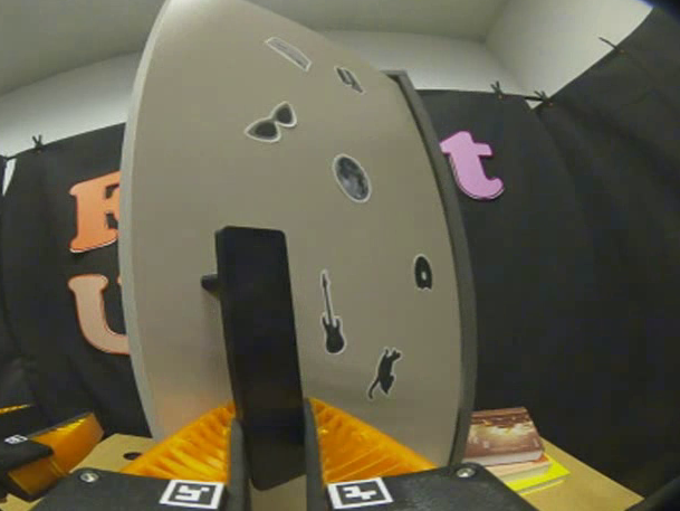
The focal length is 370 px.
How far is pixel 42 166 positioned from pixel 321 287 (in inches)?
26.21

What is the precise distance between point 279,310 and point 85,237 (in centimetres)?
56.1

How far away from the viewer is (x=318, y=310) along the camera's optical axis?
15.5 centimetres

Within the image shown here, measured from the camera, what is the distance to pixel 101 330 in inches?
18.76

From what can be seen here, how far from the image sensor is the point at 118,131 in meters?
0.562

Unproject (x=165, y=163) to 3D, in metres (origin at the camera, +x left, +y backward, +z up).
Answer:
(0.063, -0.117, 0.040)

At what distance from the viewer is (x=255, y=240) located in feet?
0.387

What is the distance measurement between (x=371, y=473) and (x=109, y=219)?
0.621 m

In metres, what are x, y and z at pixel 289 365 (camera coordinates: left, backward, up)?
(0.017, -0.120, -0.044)

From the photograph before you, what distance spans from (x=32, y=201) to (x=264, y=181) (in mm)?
601

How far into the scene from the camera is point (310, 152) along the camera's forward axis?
17.8 centimetres

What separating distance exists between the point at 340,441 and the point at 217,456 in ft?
0.124

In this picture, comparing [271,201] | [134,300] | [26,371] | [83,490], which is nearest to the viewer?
[83,490]

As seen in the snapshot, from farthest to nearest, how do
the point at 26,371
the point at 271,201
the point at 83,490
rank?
1. the point at 26,371
2. the point at 271,201
3. the point at 83,490

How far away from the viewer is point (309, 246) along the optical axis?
0.160 metres

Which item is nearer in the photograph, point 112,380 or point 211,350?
point 211,350

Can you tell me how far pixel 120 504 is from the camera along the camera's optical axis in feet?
0.148

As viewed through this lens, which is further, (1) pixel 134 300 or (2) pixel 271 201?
(2) pixel 271 201

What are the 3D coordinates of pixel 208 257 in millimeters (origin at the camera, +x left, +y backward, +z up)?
(47, -122, -1)

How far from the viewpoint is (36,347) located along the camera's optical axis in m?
0.413

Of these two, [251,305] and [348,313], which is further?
[348,313]

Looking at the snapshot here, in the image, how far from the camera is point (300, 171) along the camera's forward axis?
169 millimetres

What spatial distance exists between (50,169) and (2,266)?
0.229 m
